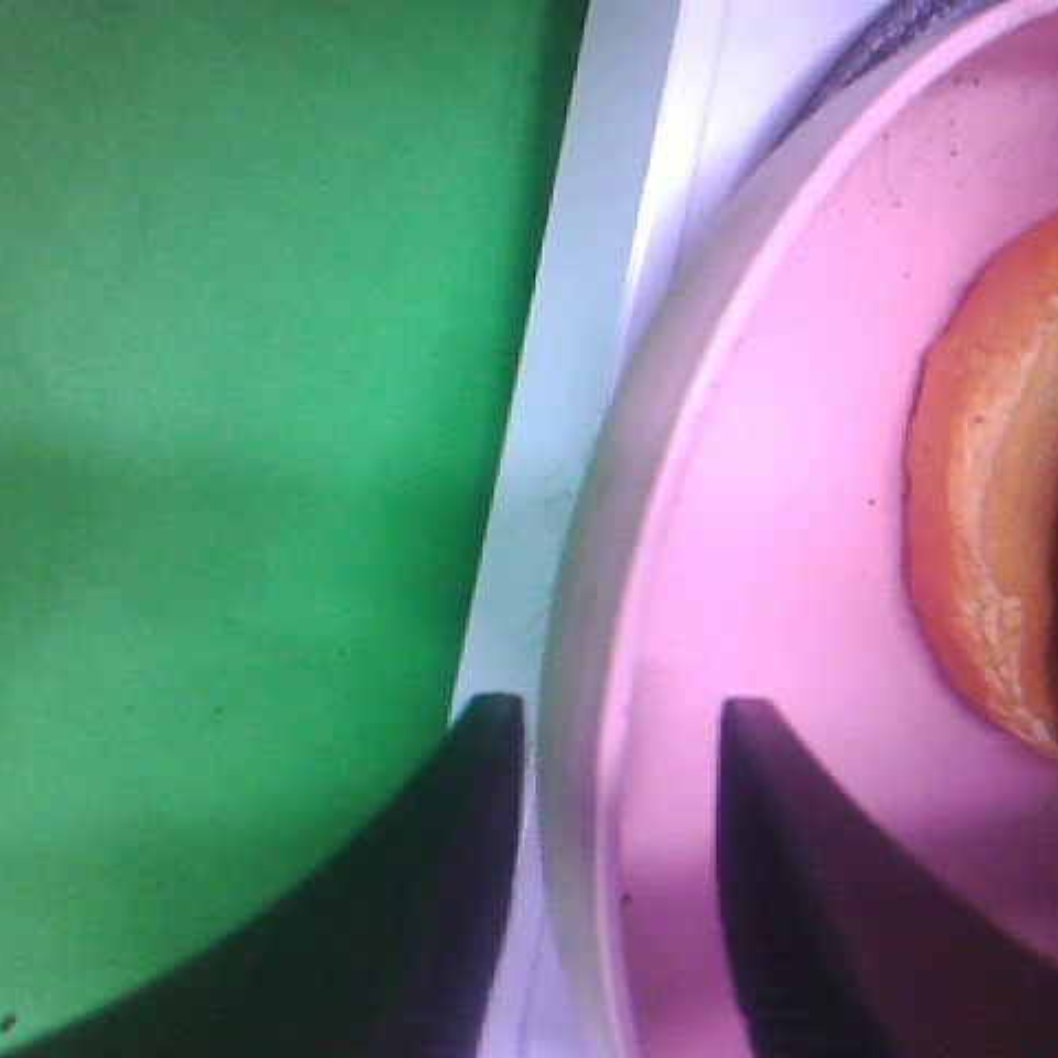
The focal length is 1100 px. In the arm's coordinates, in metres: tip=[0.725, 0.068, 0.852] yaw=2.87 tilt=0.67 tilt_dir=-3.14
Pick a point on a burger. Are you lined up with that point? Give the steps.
Burger: at (1052, 510)
Spot straight below the gripper: (579, 743)
Gap right in the image ≈ 0.096 m
Gap up in the image ≈ 0.016 m
Image right, in the arm's axes = (cos(yaw), sin(yaw)) = (cos(2.87), sin(2.87)) = (-0.963, 0.268)
Image up, in the arm's axes = (-sin(yaw), cos(yaw)) = (-0.268, -0.963)
Move = gap right × image right + gap up × image up = 0.096 × (-0.963, 0.268) + 0.016 × (-0.268, -0.963) = (-0.097, 0.010) m
Goal = tip + move = (0.725, 0.068) + (-0.097, 0.010) = (0.628, 0.078) m
Length of the move = √((-0.097)² + 0.010²) = 0.098 m
Lined up (within 0.02 m)? 0.098 ≥ 0.02, so no
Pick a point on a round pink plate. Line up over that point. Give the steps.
Round pink plate: at (787, 510)
Spot straight below the gripper: (579, 743)
Gap right in the image ≈ 0.061 m
Gap up in the image ≈ 0.015 m
Image right, in the arm's axes = (cos(yaw), sin(yaw)) = (cos(2.87), sin(2.87)) = (-0.963, 0.268)
Image up, in the arm's axes = (-sin(yaw), cos(yaw)) = (-0.268, -0.963)
Move = gap right × image right + gap up × image up = 0.061 × (-0.963, 0.268) + 0.015 × (-0.268, -0.963) = (-0.063, 0.002) m
Goal = tip + move = (0.725, 0.068) + (-0.063, 0.002) = (0.662, 0.070) m
Length of the move = √((-0.063)² + 0.002²) = 0.063 m
Lined up to begin with (within 0.02 m)? 0.063 ≥ 0.02, so no
